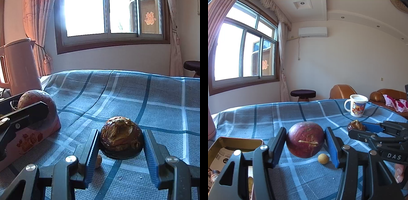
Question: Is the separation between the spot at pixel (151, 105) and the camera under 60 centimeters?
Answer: Yes.

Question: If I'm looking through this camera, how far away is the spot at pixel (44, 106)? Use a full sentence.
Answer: From the viewpoint of this photo, the spot at pixel (44, 106) is 13.5 centimeters away.

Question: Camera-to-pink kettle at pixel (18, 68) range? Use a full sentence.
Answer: The pink kettle at pixel (18, 68) has a depth from the camera of 44.4 centimeters.

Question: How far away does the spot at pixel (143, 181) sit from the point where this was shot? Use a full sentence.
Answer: From the viewpoint of this photo, the spot at pixel (143, 181) is 15.8 centimeters away.

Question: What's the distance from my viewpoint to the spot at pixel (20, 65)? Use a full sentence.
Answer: The camera's distance to the spot at pixel (20, 65) comes out to 44.4 centimeters.

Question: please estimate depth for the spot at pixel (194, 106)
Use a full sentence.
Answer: The range from the camera to the spot at pixel (194, 106) is 29.6 centimeters.

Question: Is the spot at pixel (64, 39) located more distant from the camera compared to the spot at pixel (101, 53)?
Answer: No.

